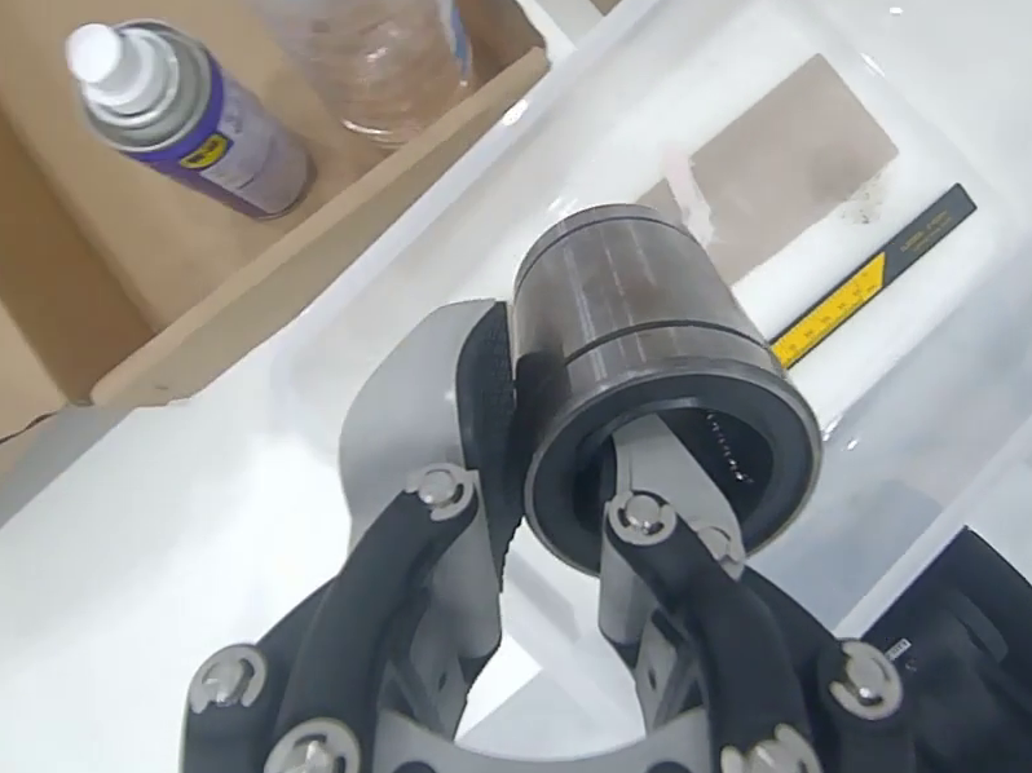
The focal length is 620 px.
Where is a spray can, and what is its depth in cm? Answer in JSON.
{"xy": [154, 92], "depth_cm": 18.1}
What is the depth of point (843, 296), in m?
0.28
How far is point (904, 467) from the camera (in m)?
0.24
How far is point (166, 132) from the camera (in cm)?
19.0
